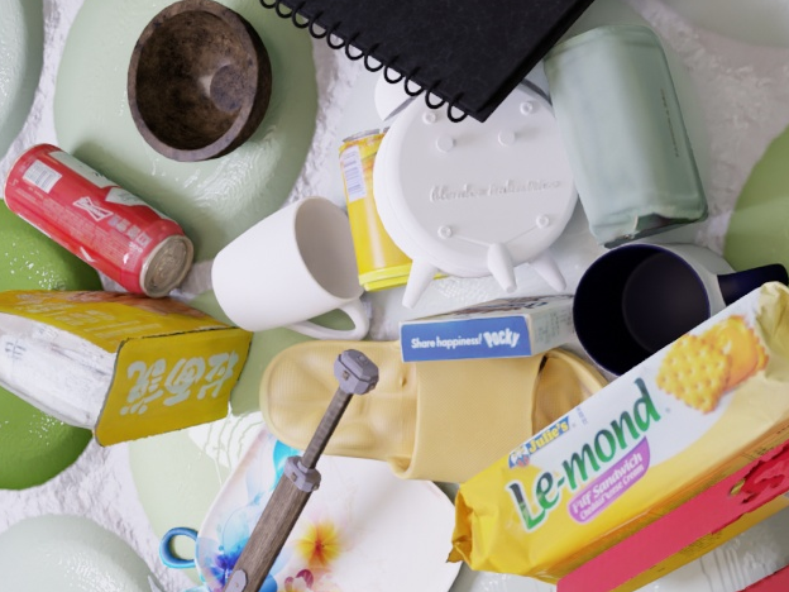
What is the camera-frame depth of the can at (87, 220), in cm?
94.3
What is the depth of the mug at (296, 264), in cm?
84.7
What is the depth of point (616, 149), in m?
0.66
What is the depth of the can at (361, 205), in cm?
80.1
